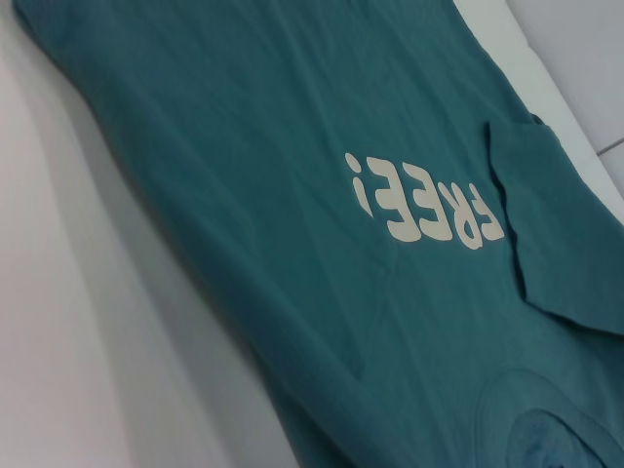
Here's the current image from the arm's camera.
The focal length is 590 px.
So how far away from us is the spot at 296,47 in this picture (mm)? -> about 367 millimetres
So how far away from us is the spot at 340,124 in this picture (mm)? -> about 364 millimetres
So how far away from us is the spot at 472,106 in this picture (mm)? -> about 538 millimetres
So how far away from us is the spot at 406,29 in this picture (mm)? -> about 520 millimetres
So how far away from us is the spot at 378,76 in this picture (mm)? -> about 440 millimetres
So how far away from us is the spot at 588,161 in this picture (mm)? -> about 806 millimetres
Between the spot at 296,47 and the spot at 406,29, what's the distance (mm)? -> about 190 millimetres
What distance separates the spot at 583,22 from the camera (mm)? -> about 893 millimetres
